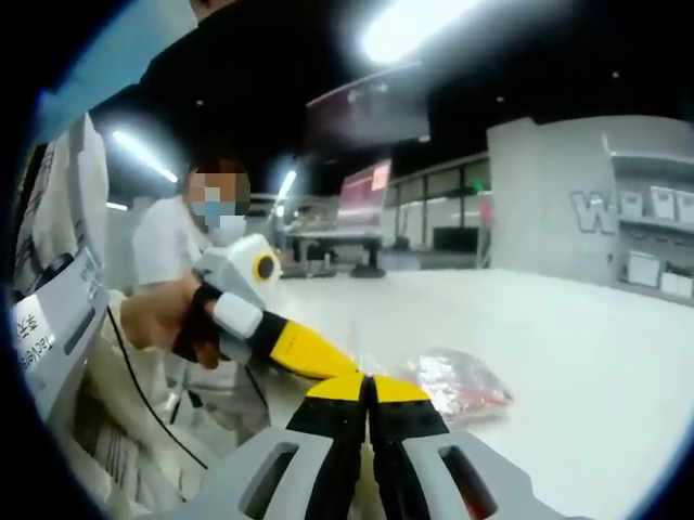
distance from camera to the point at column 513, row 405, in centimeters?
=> ~11.6 cm
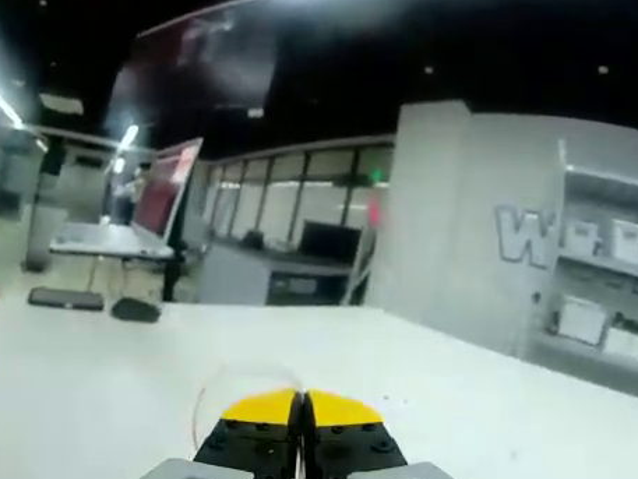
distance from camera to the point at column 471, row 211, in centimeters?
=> ~260.8 cm
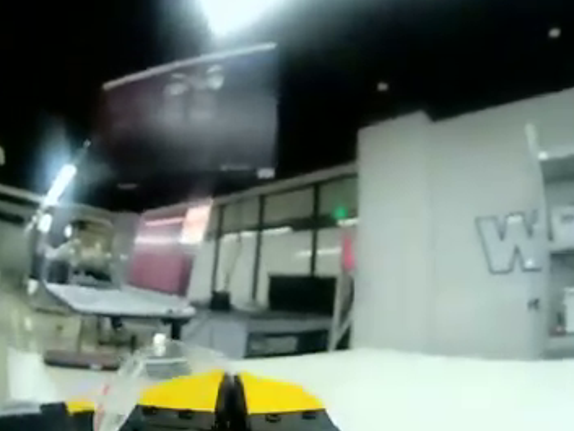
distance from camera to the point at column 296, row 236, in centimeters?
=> ~450.2 cm
